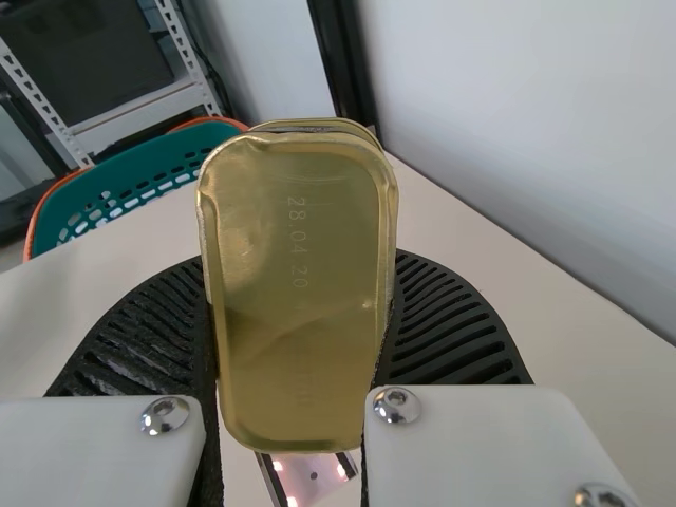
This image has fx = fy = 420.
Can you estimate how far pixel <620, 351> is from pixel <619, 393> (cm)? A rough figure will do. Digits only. 3
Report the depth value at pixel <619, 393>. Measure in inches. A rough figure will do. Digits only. 9
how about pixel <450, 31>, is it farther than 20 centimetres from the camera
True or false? True
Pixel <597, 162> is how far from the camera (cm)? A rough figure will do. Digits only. 29
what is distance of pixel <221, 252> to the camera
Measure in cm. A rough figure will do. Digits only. 9
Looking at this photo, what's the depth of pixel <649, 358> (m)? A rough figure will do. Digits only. 0.24
